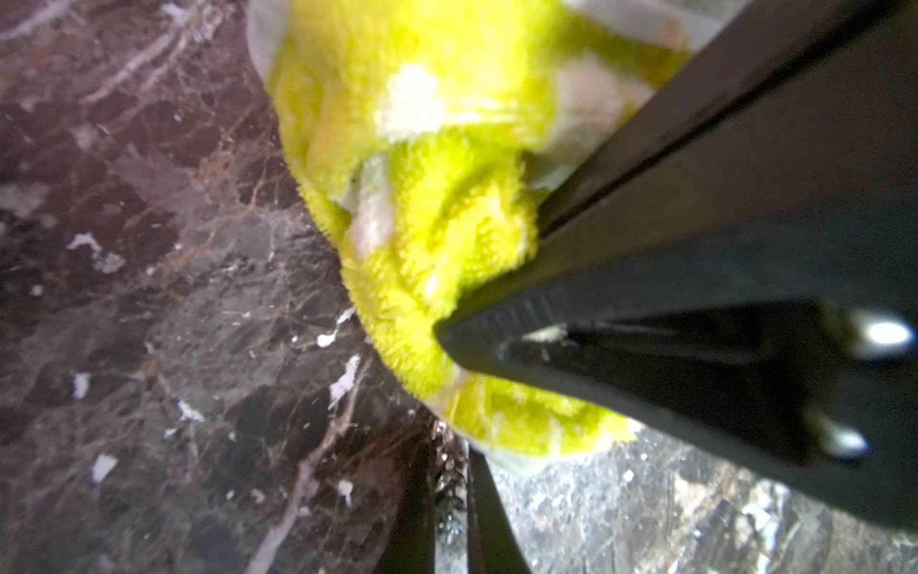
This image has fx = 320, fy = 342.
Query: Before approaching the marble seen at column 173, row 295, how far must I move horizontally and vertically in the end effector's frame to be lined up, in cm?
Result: Left by 7 cm / up by 5 cm.
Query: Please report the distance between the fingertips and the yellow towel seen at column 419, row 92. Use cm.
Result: 9 cm.
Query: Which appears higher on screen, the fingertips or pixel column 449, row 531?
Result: The fingertips.
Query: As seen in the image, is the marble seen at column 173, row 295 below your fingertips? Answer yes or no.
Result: No.
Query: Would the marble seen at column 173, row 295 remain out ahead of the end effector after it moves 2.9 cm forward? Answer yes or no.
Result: No.
